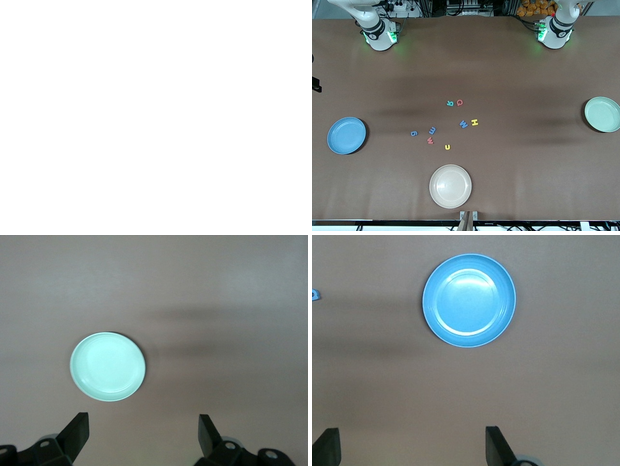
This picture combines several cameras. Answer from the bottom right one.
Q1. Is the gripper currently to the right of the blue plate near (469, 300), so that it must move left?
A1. no

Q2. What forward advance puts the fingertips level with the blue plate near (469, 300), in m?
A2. 0.390 m

